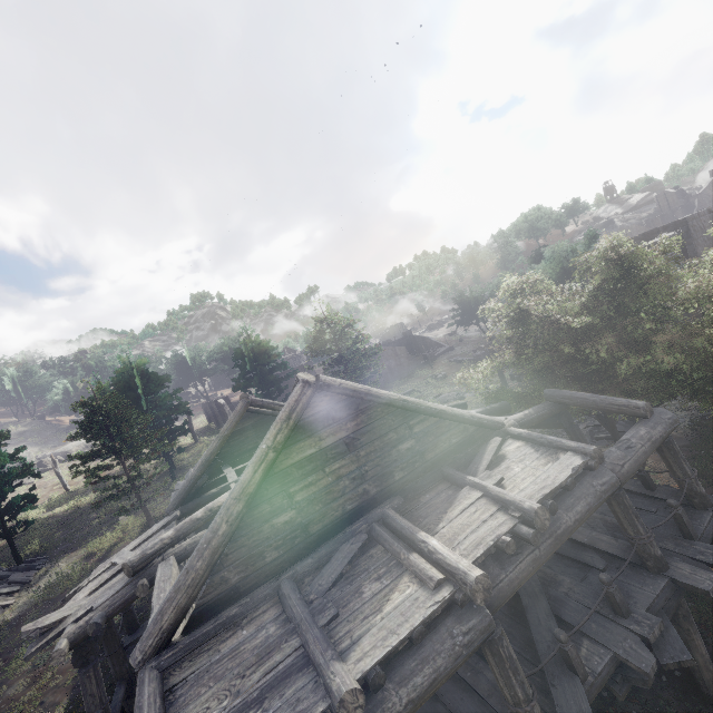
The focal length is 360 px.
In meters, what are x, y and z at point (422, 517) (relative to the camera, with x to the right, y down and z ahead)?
(1.31, 3.18, 7.05)

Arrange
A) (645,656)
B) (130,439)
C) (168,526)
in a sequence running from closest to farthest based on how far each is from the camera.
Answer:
(645,656)
(168,526)
(130,439)

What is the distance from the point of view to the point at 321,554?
662 centimetres

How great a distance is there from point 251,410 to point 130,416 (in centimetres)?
870

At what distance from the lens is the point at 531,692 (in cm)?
529

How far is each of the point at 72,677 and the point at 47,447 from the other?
6609 cm

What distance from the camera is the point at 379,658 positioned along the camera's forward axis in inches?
185

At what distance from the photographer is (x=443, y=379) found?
4641 cm

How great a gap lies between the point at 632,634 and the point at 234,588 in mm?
7044

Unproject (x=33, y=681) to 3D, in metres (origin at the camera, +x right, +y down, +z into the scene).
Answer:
(-12.02, 12.11, 13.29)

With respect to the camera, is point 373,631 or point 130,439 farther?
point 130,439

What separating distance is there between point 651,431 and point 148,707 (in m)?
10.5

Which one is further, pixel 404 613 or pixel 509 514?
pixel 509 514

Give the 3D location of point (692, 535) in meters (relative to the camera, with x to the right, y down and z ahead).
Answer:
(7.27, 3.87, 7.72)

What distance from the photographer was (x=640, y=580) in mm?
7215

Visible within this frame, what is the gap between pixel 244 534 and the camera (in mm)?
6414

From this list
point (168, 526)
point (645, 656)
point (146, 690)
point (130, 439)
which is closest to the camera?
point (146, 690)

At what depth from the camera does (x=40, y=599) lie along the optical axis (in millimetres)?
18000

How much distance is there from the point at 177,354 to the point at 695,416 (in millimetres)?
79090

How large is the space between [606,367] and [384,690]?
34.7 feet

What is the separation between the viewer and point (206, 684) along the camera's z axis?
5.02m

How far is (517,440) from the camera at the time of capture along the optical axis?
8.80 m

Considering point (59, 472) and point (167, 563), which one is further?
point (59, 472)
